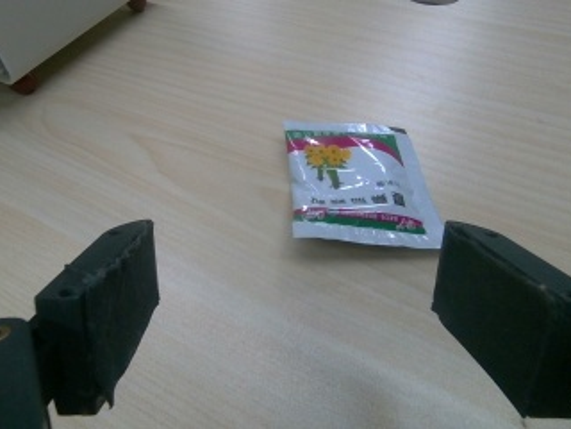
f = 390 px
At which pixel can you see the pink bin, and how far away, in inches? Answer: not found
